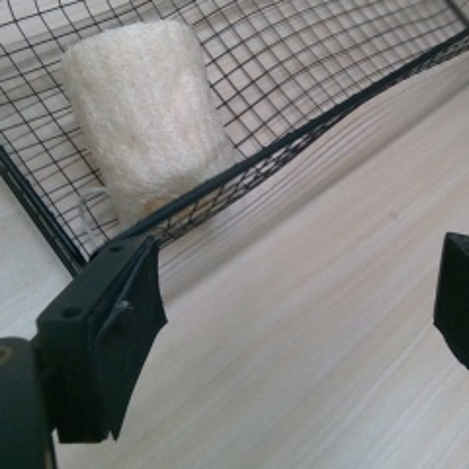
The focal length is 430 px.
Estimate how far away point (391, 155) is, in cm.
28.4
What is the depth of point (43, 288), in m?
0.20
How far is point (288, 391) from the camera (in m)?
0.22
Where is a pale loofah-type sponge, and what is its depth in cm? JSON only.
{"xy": [137, 92], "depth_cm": 17.0}
